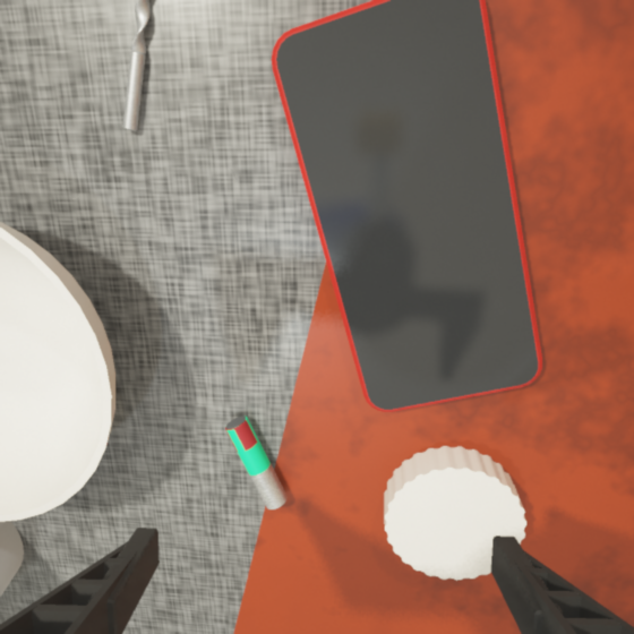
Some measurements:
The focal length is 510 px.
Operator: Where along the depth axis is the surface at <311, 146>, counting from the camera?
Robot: 7.0 inches
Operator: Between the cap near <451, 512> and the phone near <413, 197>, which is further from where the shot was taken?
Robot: the cap
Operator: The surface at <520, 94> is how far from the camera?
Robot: 6.8 inches
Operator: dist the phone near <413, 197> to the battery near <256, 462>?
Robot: 5.1 inches
